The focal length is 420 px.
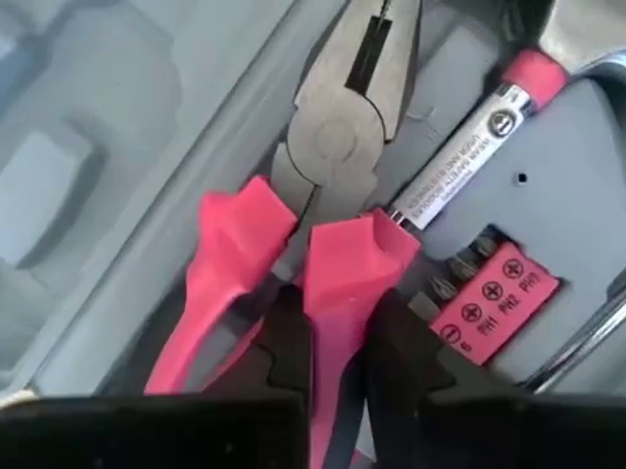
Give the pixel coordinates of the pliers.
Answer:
(331, 170)

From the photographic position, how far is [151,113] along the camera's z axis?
0.129 metres

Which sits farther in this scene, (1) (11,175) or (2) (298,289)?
(1) (11,175)

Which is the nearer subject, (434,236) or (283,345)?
(283,345)

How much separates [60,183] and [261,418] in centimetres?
12.9

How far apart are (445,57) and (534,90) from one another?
21 mm

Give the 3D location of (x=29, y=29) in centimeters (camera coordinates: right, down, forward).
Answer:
(-8.6, -6.3, 12.5)

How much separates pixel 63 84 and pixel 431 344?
0.132 metres

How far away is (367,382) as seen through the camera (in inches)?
3.52

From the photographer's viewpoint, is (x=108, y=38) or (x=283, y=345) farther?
(x=108, y=38)

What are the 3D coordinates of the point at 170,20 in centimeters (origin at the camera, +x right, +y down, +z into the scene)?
(-4.3, -6.4, 12.4)

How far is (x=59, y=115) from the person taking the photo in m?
0.131

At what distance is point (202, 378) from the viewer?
0.106 meters

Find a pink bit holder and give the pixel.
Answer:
[489, 293]

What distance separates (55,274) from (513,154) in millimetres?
144

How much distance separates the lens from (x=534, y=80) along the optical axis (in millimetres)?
93

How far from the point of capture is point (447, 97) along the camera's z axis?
0.336 ft

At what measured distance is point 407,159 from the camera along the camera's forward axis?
105 millimetres

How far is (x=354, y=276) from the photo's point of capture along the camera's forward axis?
8.6 cm
